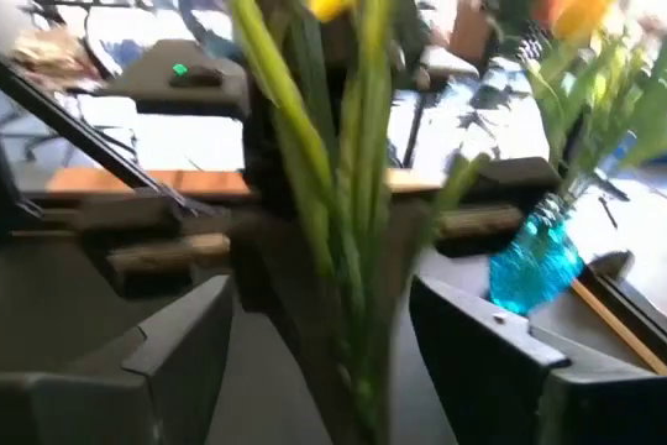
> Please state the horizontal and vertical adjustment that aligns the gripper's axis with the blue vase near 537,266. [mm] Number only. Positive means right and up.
(242, -129)
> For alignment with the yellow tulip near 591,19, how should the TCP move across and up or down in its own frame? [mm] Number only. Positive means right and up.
(216, 94)
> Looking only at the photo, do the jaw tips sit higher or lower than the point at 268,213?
lower
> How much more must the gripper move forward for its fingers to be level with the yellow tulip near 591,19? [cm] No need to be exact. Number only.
24
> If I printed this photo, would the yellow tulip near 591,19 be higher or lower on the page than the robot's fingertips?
higher
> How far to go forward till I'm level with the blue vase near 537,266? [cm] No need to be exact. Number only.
27
